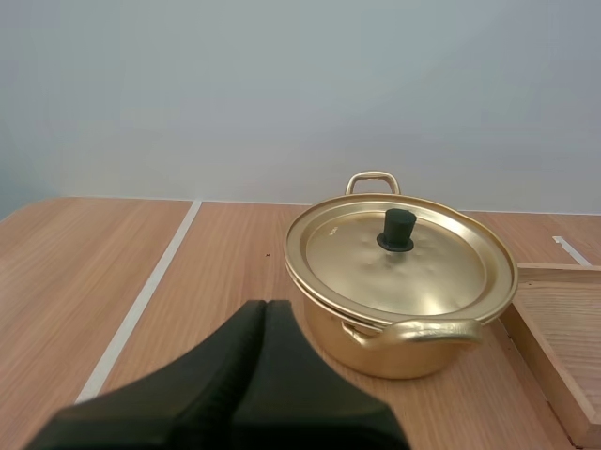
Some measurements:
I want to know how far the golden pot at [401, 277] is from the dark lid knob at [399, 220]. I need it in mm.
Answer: about 41 millimeters
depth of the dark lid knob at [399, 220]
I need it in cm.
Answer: about 26.0 centimeters
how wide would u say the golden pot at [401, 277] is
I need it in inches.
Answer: about 6.1 inches
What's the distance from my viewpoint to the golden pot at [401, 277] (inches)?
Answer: about 9.7 inches
